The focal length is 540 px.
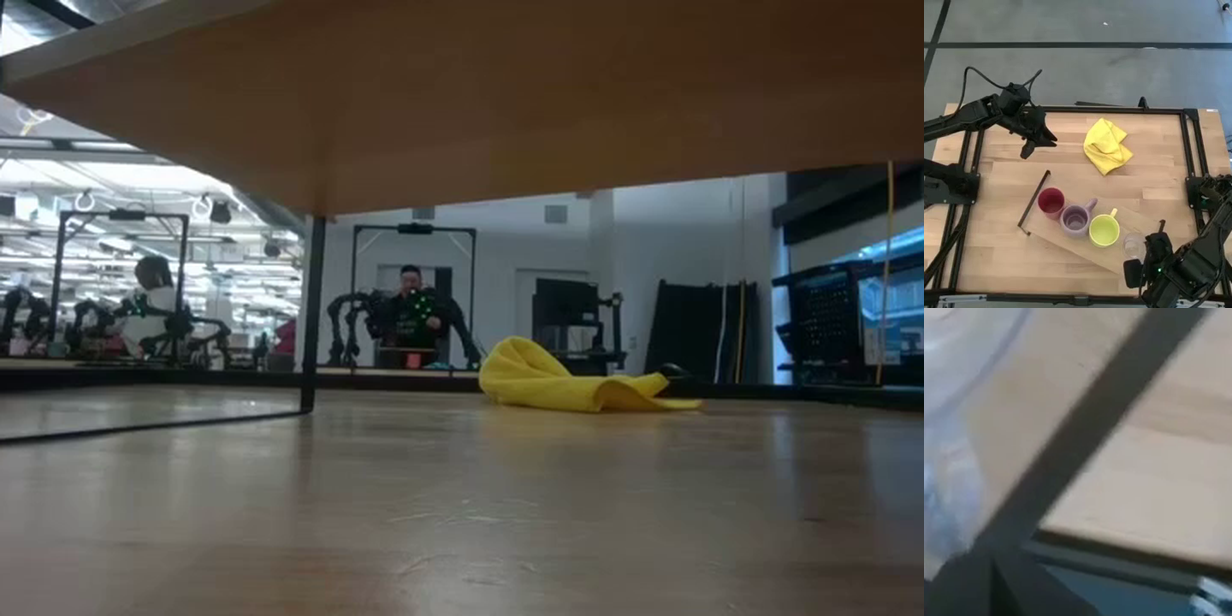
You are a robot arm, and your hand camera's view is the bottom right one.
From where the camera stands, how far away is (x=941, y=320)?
0.15 meters

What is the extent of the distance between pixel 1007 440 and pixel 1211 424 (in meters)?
0.18

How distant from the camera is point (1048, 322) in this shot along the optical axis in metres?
0.15

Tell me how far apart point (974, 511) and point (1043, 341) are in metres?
0.06

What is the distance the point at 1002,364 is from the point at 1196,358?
0.18 metres

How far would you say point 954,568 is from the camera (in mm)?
83

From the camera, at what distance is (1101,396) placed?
0.425 ft

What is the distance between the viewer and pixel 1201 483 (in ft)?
1.09

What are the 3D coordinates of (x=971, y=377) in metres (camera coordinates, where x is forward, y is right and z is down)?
(0.156, -0.031, -0.025)

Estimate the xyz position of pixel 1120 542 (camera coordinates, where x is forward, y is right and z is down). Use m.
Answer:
(0.338, 0.023, 0.048)

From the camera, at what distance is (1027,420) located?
161 mm

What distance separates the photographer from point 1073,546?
0.34 m

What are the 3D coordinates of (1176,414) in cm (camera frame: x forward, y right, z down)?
(31.8, 5.1, -2.6)

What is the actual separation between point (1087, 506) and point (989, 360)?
185 millimetres

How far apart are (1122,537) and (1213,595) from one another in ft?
0.20

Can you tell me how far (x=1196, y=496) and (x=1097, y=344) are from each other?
19.4 centimetres

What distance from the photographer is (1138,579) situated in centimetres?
34.3

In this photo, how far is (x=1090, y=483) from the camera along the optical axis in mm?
324
